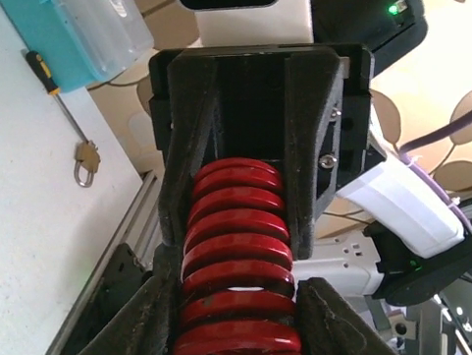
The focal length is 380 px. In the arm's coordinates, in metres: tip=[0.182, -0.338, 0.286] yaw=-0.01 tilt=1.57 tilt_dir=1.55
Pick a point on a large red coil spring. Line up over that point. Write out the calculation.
Large red coil spring: at (238, 336)
Spot straight below the gripper: (242, 298)
Error right in the picture ≈ -0.007 m
Error up in the picture ≈ -0.017 m
Picture right, in the arm's axes = (cos(yaw), sin(yaw)) = (cos(-0.01), sin(-0.01)) = (1.000, -0.010)
Picture up, in the arm's axes = (-sin(yaw), cos(yaw)) = (0.010, 1.000)
Move = error right · picture right + error up · picture up = -0.007 · (1.000, -0.010) + (-0.017) · (0.010, 1.000) = (-0.007, -0.017) m
Target = tip + move = (0.182, -0.338) + (-0.007, -0.017) = (0.175, -0.355) m
Distance to move = √((-0.007)² + (-0.017)²) = 0.018 m
Already lined up (within 0.02 m)? 0.018 < 0.02, so yes
